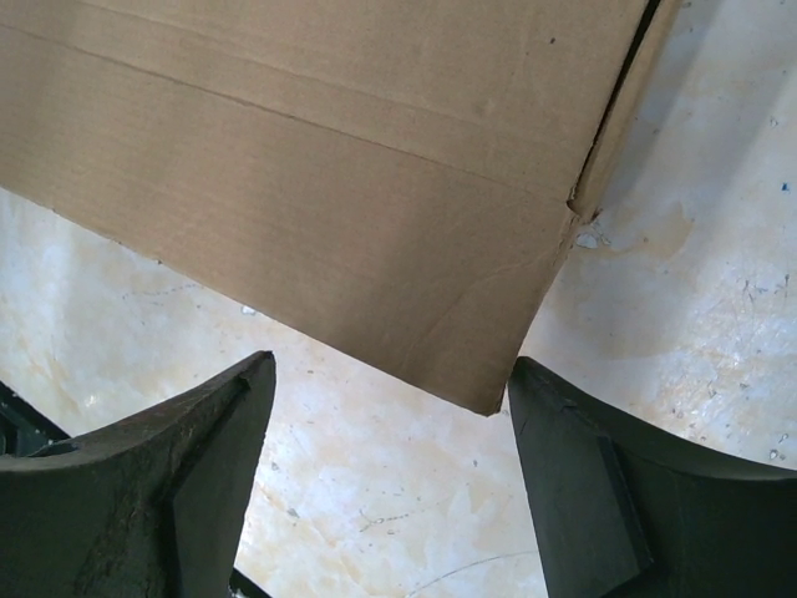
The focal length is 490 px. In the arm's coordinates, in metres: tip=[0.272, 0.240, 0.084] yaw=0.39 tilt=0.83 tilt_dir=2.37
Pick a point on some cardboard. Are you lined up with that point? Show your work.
Cardboard: at (361, 167)
Where the gripper would land if lowered straight down: (386, 369)
Error right in the image ≈ -0.007 m
Error up in the image ≈ 0.059 m
Image right, in the arm's axes = (cos(yaw), sin(yaw)) = (cos(0.39), sin(0.39)) = (0.925, 0.380)
Image up, in the arm's axes = (-sin(yaw), cos(yaw)) = (-0.380, 0.925)
Move = error right × image right + error up × image up = -0.007 × (0.925, 0.380) + 0.059 × (-0.380, 0.925) = (-0.029, 0.052) m
New position = tip + move = (0.272, 0.240) + (-0.029, 0.052) = (0.243, 0.292) m
Distance to move = √((-0.029)² + 0.052²) = 0.060 m
Lined up (within 0.02 m)? 0.060 ≥ 0.02, so no
